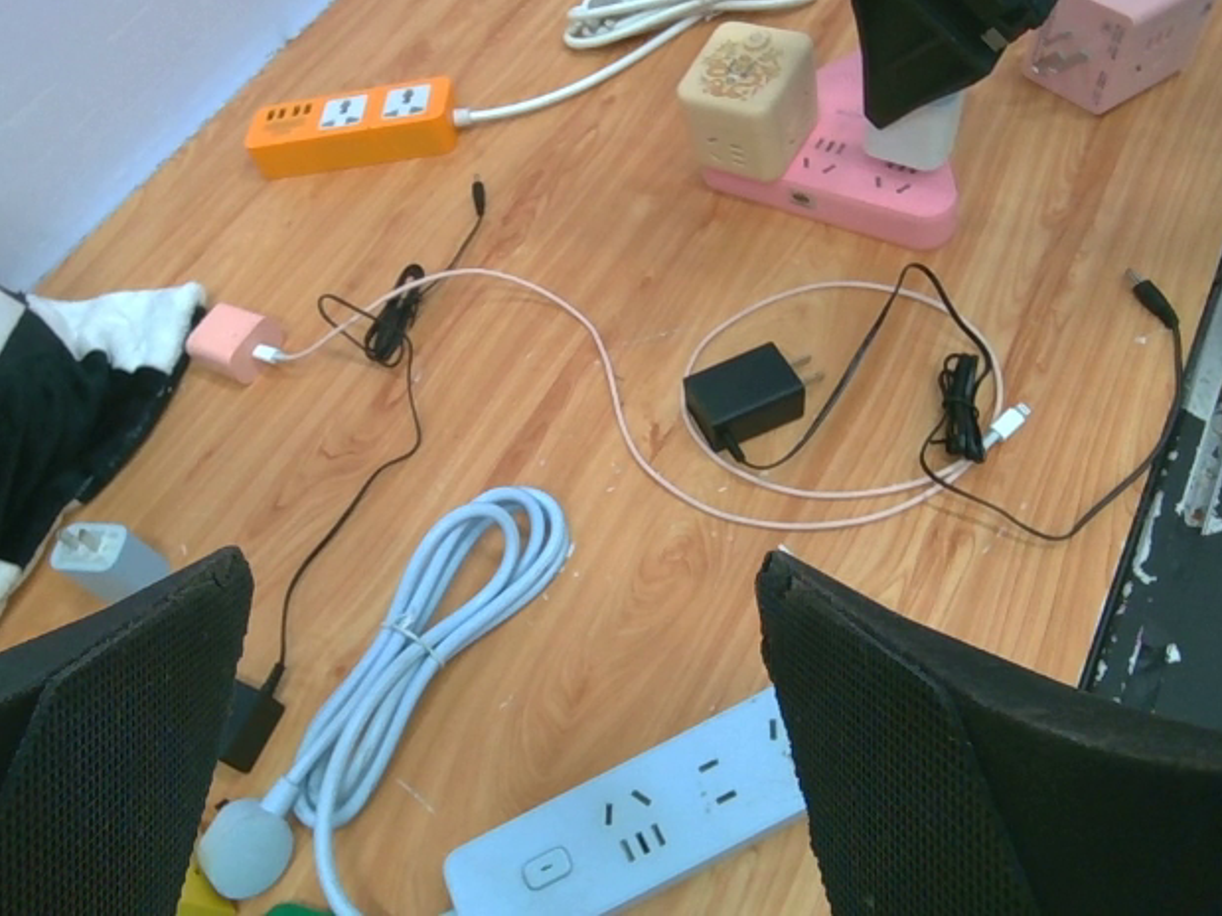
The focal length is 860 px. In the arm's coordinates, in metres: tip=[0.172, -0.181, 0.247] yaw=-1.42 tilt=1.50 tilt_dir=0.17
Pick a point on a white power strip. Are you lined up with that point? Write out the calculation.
White power strip: at (636, 828)
Where the gripper would land, going straight down: (650, 823)
Error right in the picture ~ -0.004 m
Error up in the picture ~ -0.001 m
Picture right, in the arm's axes = (cos(yaw), sin(yaw)) = (cos(-1.42), sin(-1.42)) = (0.150, -0.989)
Picture up, in the arm's axes = (-sin(yaw), cos(yaw)) = (0.989, 0.150)
Move = error right * picture right + error up * picture up = -0.004 * (0.150, -0.989) + (-0.001) * (0.989, 0.150) = (-0.002, 0.004) m
Goal = tip + move = (0.172, -0.181) + (-0.002, 0.004) = (0.170, -0.177) m
Length of the move = sqrt((-0.002)**2 + 0.004**2) = 0.004 m
Lined up (within 0.02 m)? 0.004 < 0.02, so yes
